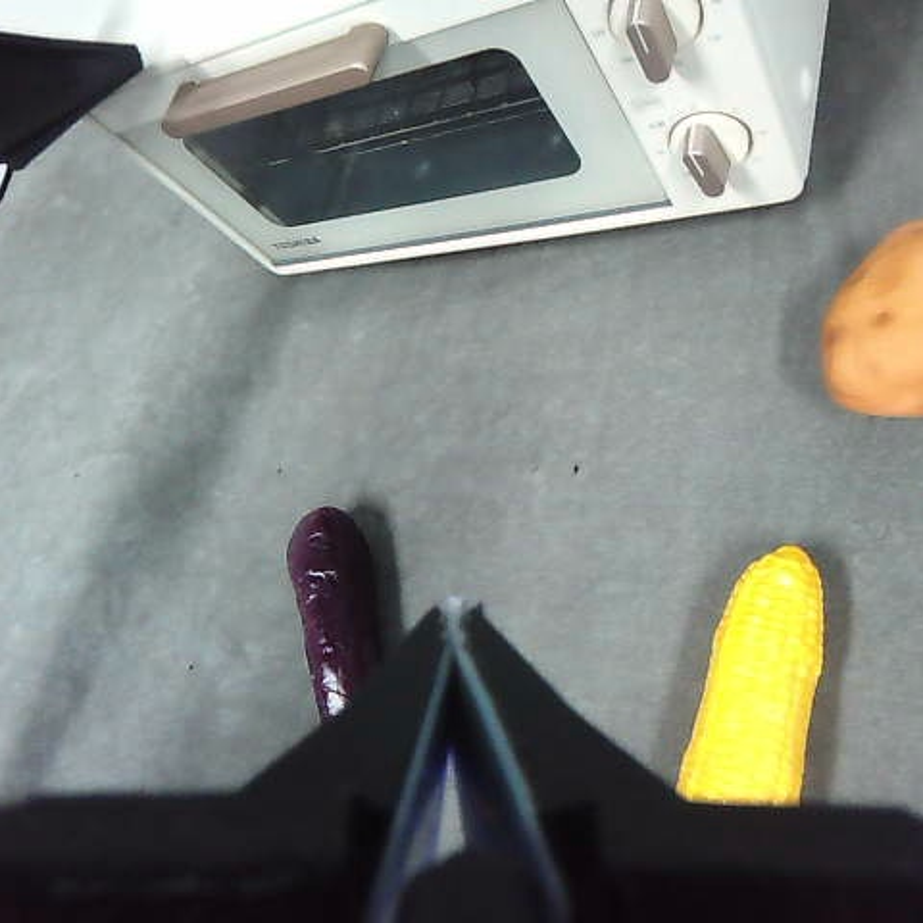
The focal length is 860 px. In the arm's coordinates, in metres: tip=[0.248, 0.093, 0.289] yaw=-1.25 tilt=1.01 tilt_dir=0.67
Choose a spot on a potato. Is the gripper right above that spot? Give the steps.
Potato: at (918, 320)
Where the gripper would land: (792, 850)
Offset right in the picture: about 0.093 m
Offset up in the picture: about 0.180 m
Picture right, in the arm's axes = (cos(yaw), sin(yaw)) = (cos(-1.25), sin(-1.25)) = (0.315, -0.949)
Picture up, in the arm's axes = (-sin(yaw), cos(yaw)) = (0.949, 0.315)
Move = offset right * picture right + offset up * picture up = 0.093 * (0.315, -0.949) + 0.180 * (0.949, 0.315) = (0.200, -0.032) m
New position = tip + move = (0.248, 0.093) + (0.200, -0.032) = (0.448, 0.061) m
Length of the move = sqrt(0.200^2 + (-0.032)^2) = 0.203 m
Lined up (within 0.02 m)? 0.203 >= 0.02, so no
